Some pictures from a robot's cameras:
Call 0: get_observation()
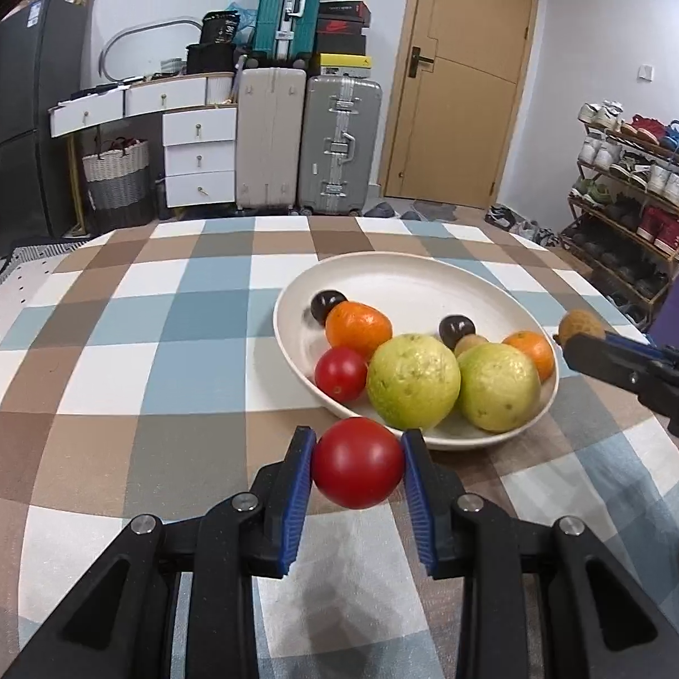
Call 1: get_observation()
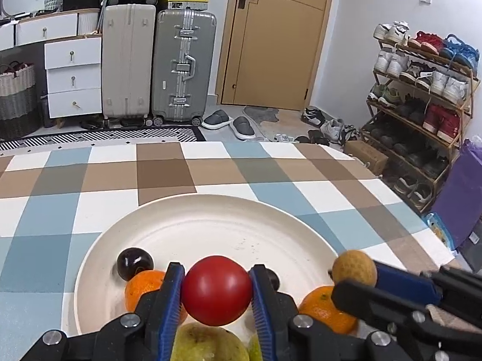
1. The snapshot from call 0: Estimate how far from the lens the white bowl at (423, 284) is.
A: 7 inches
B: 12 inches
B
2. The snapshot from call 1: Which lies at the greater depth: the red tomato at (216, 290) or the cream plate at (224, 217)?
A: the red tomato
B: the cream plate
B
